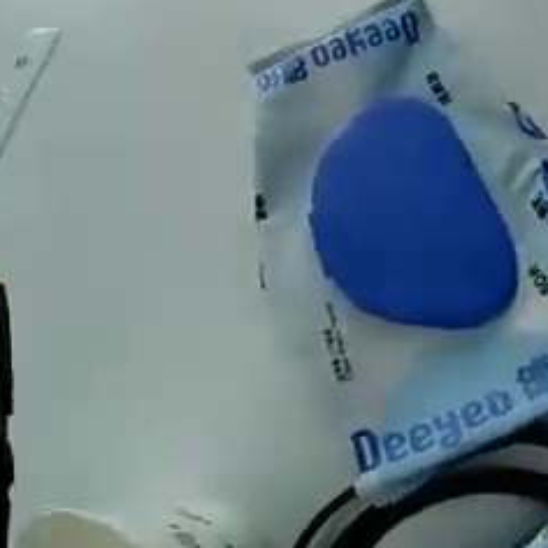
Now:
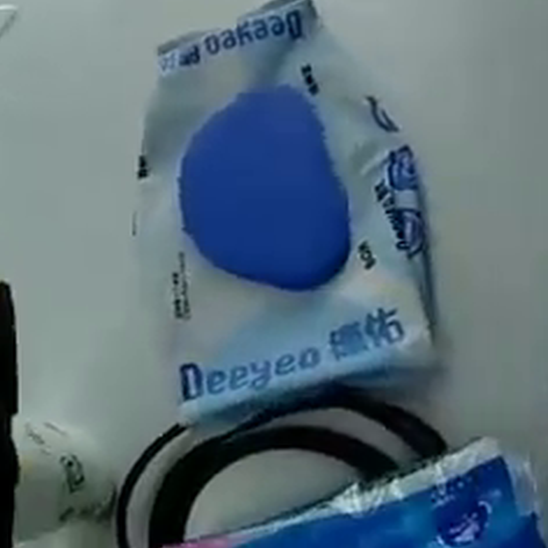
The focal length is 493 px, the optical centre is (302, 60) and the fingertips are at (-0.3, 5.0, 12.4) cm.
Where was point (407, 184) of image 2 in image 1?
out of view
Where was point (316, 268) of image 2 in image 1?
[488, 301]
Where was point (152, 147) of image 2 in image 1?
[268, 182]
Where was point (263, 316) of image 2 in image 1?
[436, 363]
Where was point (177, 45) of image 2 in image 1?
[276, 60]
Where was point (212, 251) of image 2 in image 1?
[364, 298]
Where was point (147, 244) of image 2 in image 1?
[282, 296]
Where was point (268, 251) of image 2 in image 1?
[430, 290]
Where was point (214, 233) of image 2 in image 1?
[362, 275]
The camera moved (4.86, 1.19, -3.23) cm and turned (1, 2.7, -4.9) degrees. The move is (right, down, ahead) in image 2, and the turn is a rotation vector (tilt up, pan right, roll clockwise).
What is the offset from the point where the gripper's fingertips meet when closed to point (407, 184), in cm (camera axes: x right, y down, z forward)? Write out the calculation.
In image 1: out of view, so can't triangulate
Depth ~ 21.1 cm
Right of the camera ~ 4.7 cm
Down from the camera ~ 5.5 cm
Offset = (right, down, depth) - fingertips = (4.7, 5.5, 21.1) - (-0.3, 5.0, 12.4) = (5.0, 0.5, 8.7) cm
Between the fingers? no
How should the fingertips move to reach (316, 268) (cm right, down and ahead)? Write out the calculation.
In image 1: (488, 301)
Lens distortion: too large to triangulate
Depth ~ 19.3 cm
Right of the camera ~ 0.6 cm
Down from the camera ~ 8.7 cm
Offset = (right, down, depth) - fingertips = (0.6, 8.7, 19.3) - (-0.3, 5.0, 12.4) = (0.9, 3.7, 6.9) cm
Between the fingers? no
